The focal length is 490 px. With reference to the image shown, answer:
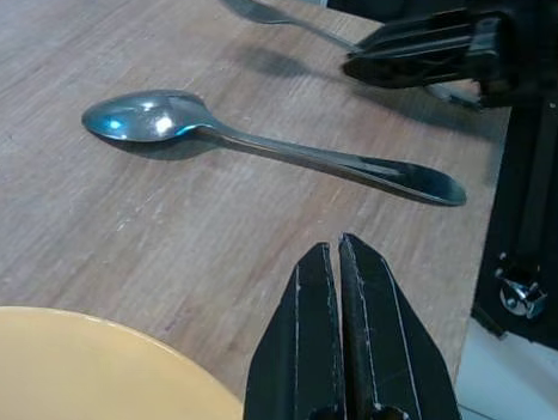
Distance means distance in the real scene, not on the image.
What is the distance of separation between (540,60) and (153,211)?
179 millimetres

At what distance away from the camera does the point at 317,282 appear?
8.8 centimetres

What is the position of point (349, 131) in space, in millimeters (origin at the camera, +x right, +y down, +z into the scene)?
(36, -41, 246)

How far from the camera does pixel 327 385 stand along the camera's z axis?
0.068 meters

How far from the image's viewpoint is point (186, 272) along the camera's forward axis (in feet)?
0.617

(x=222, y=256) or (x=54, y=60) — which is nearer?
(x=222, y=256)

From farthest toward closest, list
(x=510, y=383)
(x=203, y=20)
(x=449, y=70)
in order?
(x=510, y=383)
(x=203, y=20)
(x=449, y=70)

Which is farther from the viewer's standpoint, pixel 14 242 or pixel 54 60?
pixel 54 60

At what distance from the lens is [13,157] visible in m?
0.221

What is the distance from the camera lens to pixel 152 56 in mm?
279

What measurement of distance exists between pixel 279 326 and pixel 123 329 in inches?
3.47

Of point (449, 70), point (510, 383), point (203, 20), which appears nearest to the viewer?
point (449, 70)

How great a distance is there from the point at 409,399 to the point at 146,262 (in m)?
0.142

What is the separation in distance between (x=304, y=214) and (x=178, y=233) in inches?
2.10

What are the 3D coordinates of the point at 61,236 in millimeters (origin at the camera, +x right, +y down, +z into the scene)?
(-87, 10, 196)

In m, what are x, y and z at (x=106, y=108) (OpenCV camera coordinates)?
(-0.084, -0.050, 0.236)

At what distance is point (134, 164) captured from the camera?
8.79 inches

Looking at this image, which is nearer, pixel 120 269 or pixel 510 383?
pixel 120 269

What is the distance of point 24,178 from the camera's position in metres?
0.213

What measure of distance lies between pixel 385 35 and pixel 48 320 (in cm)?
20.7

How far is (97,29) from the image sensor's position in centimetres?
29.4

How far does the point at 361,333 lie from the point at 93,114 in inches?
7.96

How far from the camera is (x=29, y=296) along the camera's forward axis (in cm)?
17.9
